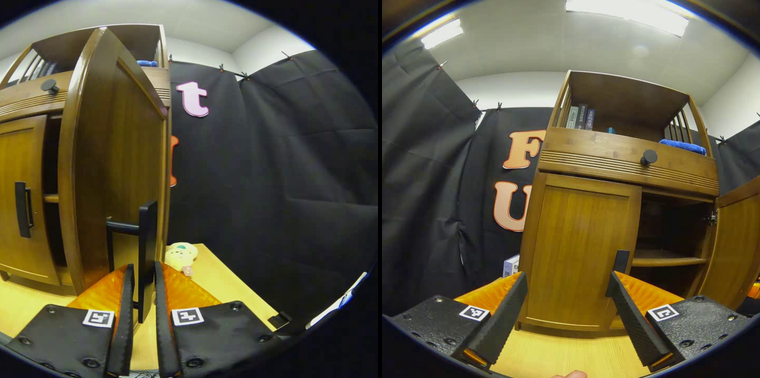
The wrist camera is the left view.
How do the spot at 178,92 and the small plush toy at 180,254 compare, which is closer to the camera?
the small plush toy at 180,254
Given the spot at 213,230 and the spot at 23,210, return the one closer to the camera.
the spot at 23,210
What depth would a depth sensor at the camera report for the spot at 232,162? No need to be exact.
100 centimetres
